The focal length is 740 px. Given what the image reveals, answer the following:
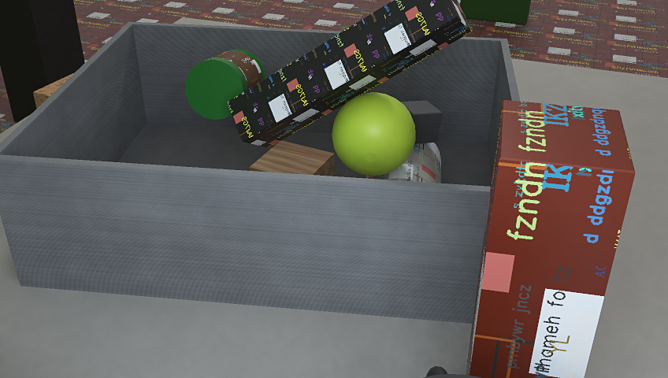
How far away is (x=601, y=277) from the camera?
1.294 ft

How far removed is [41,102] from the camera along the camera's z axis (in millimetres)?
849

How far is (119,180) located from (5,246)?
18.4 centimetres

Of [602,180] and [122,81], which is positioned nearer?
[602,180]

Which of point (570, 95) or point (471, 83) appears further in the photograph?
point (570, 95)

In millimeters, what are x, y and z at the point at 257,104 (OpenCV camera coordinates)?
(-63, -69, 610)

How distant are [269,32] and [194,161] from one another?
0.511 feet

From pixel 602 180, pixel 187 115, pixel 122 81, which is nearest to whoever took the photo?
pixel 602 180

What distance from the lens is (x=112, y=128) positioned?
75.8cm

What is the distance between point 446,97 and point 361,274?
11.82 inches

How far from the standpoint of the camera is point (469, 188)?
1.683ft

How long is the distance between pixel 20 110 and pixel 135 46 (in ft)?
5.958

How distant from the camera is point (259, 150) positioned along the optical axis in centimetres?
80.0

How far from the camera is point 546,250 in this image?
0.393 meters

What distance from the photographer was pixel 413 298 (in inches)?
22.33

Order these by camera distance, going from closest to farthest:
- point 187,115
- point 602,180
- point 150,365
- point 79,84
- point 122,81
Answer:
1. point 602,180
2. point 150,365
3. point 79,84
4. point 122,81
5. point 187,115

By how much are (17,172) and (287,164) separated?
22.3 centimetres

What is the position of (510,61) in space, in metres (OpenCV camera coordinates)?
(0.168, -0.121, 0.707)

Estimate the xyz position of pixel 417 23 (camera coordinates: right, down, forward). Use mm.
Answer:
(63, -124, 555)

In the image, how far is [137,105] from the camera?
2.698 ft

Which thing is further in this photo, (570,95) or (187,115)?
(570,95)

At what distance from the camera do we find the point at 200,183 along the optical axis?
535mm

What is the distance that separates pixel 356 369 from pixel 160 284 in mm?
173
